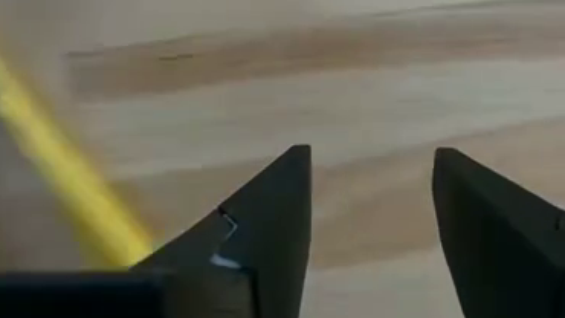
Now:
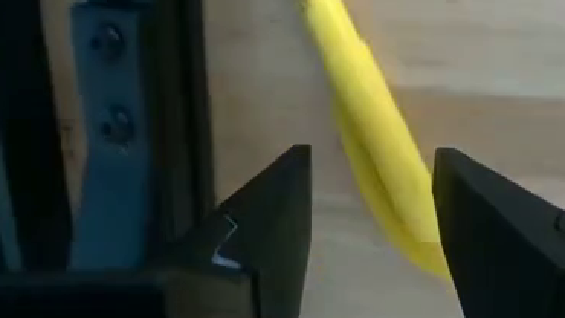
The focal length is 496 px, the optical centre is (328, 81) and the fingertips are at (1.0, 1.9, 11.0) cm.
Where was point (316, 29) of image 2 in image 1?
[34, 152]
